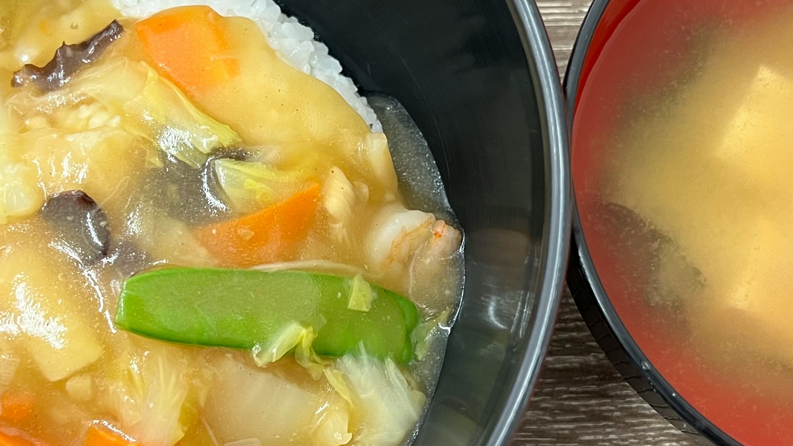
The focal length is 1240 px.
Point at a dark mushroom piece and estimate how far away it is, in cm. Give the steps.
Position in the image: (67, 61)
Edges: (14, 85), (122, 29)
Size in the image = sqrt((122 - 14)^2 + (85 - 29)^2) = 122 px
Physical size ≈ 2.3 cm
Depth = focal length * physical size / size in the image = 1240 * 2.3 / 122 = 23.4 cm
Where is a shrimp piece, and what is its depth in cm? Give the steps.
Position in the image: (410, 248)
Edges: (366, 231), (449, 266)
Size in the image = sqrt((449 - 366)^2 + (266 - 231)^2) = 90 px
Physical size ≈ 1.6 cm
Depth = focal length * physical size / size in the image = 1240 * 1.6 / 90 = 22.0 cm
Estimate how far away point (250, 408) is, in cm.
21.2
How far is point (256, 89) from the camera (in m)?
0.225
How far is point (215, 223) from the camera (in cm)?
22.0
